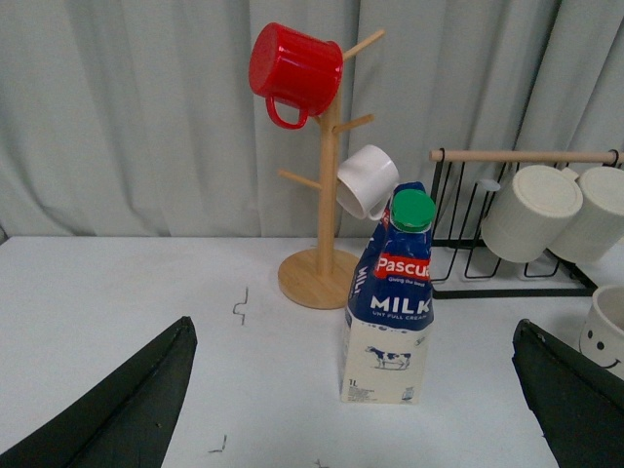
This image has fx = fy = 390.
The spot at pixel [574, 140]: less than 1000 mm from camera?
yes

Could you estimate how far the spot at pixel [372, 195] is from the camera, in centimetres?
46.8 cm

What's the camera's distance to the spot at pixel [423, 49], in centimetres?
45.4 cm

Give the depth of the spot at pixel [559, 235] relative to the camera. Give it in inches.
18.4 in

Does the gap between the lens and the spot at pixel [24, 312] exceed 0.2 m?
yes

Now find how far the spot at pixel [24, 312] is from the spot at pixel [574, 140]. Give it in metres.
0.754 m

